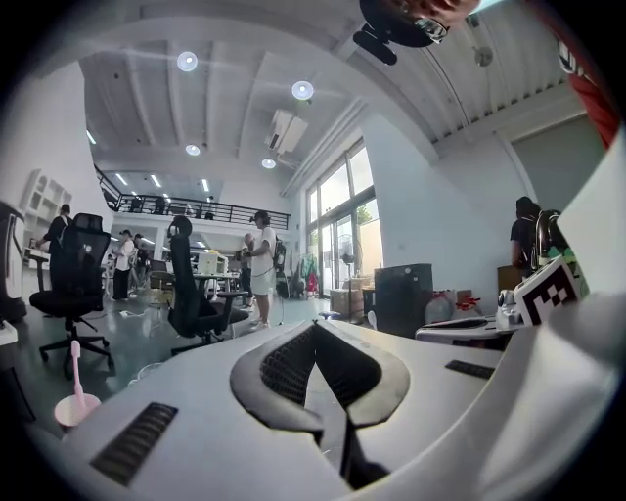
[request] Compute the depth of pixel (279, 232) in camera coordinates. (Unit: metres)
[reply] 6.69 m.
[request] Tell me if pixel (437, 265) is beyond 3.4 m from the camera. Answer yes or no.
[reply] No.
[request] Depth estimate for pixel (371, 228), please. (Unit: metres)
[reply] Depth: 3.44 m.
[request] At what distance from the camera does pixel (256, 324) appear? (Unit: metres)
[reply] I'd say 2.14 m.
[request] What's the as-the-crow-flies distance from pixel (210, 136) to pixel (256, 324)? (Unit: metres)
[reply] Straight line: 7.26 m.
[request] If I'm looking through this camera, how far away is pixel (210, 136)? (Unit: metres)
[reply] It's roughly 4.63 m from the lens.
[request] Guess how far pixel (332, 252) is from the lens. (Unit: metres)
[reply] It's roughly 4.60 m from the lens.
